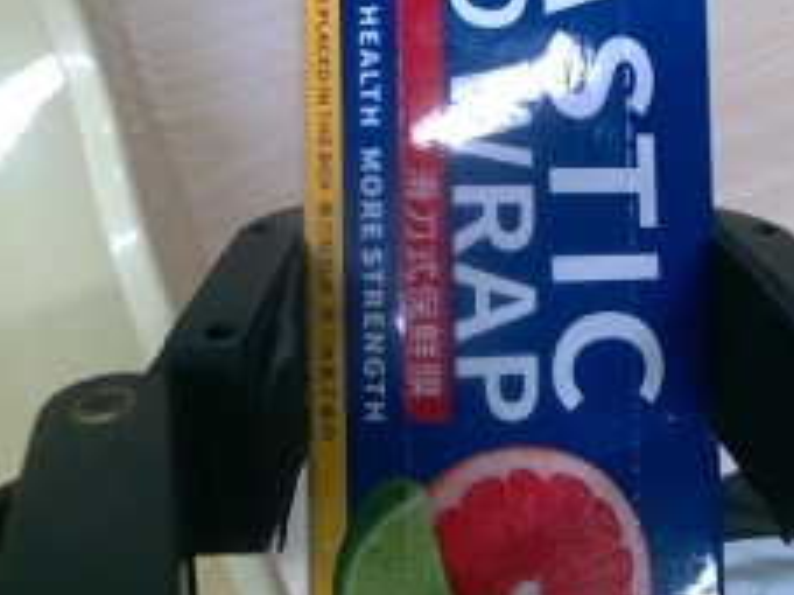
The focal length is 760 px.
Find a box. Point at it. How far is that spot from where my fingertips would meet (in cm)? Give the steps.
Where the fingertips would meet: at (495, 267), depth ≈ 11.4 cm
Box: at (508, 197), depth ≈ 9.2 cm
Forward = object depth - fingertip depth = 9.2 - 11.4 = -2.2 cm
Right of the fingertips ≈ 0.0 cm
Down from the fingertips ≈ -1.0 cm
Straight-line distance = √(forward² + right² + down²) = √((-2.2)² + 0.0² + (-1.0)²) = 2.4 cm
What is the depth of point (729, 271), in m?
0.089
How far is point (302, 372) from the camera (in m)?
0.086
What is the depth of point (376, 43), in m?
0.092
